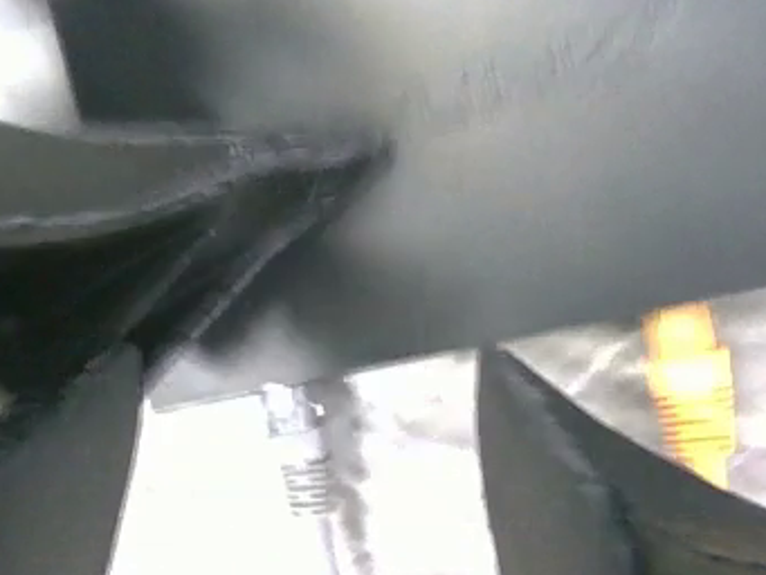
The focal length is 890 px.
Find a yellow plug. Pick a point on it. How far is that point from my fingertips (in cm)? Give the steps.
Where the fingertips would meet: pixel (301, 370), depth ≈ 14.9 cm
Yellow plug: pixel (688, 367), depth ≈ 18.8 cm
Forward = object depth - fingertip depth = 18.8 - 14.9 = 3.9 cm
Right of the fingertips ≈ 8.1 cm
Down from the fingertips ≈ 0.4 cm
Distance = √(forward² + right² + down²) = √(3.9² + 8.1² + 0.4²) = 9.0 cm
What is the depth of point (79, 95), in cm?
20.7
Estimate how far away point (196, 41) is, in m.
0.198
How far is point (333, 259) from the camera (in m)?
0.193
